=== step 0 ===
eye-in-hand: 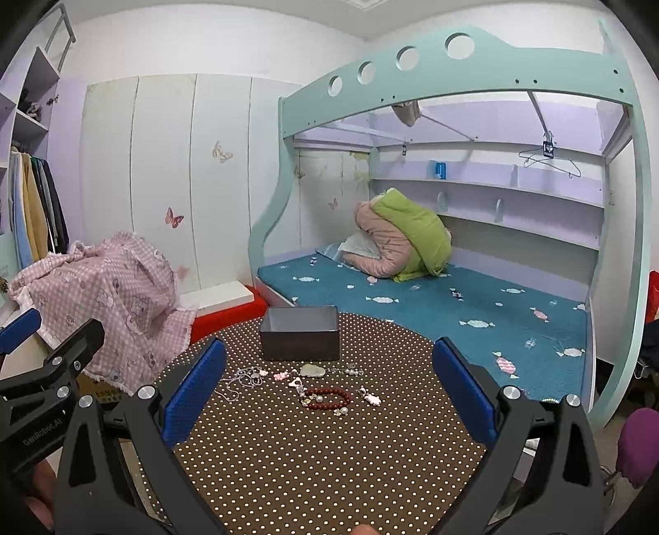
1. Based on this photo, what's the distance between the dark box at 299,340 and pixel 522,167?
1.651 m.
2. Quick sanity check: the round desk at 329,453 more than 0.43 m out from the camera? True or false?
False.
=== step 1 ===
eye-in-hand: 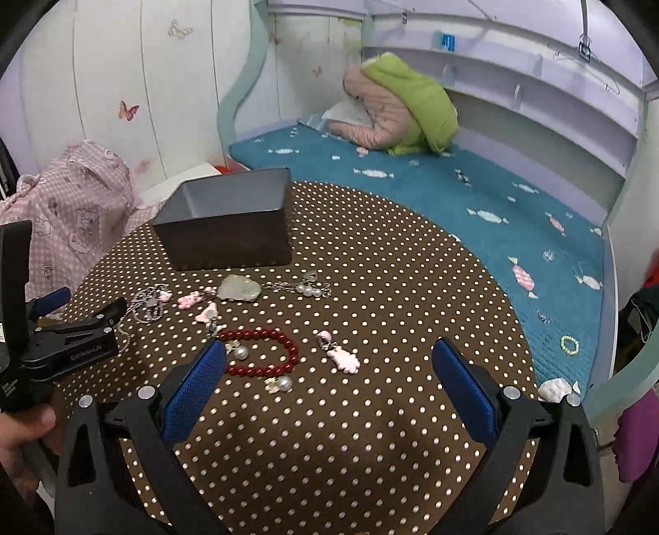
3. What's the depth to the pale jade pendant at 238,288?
0.231 m.
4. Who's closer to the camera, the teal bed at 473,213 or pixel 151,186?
The teal bed at 473,213.
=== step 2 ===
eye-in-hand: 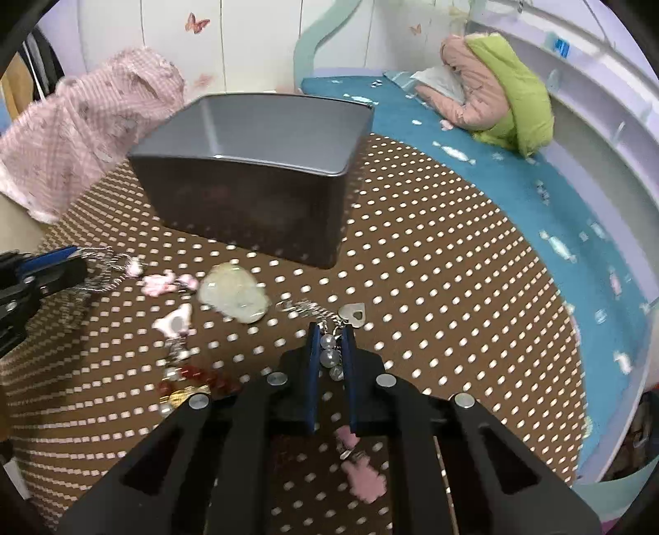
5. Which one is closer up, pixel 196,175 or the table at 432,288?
Pixel 196,175.
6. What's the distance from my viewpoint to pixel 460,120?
0.883 m.
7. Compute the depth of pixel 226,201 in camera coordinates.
0.126 m.
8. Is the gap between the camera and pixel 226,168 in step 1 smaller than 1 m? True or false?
False.
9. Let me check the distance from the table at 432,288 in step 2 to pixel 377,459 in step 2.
0.103 m.
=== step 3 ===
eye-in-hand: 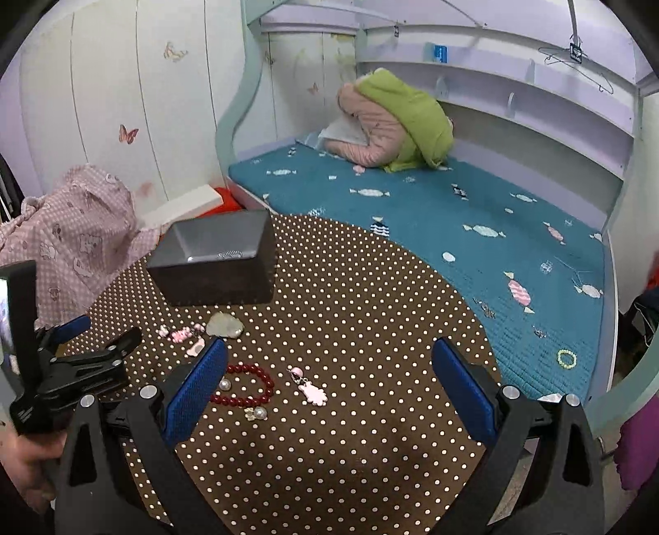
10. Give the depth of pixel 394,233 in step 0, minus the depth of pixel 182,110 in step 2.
1.359 m.
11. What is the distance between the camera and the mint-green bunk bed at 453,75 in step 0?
0.601 m.
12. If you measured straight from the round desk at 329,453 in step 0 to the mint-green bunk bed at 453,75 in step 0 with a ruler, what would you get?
1.051 m.
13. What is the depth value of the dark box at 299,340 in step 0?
0.435 m.
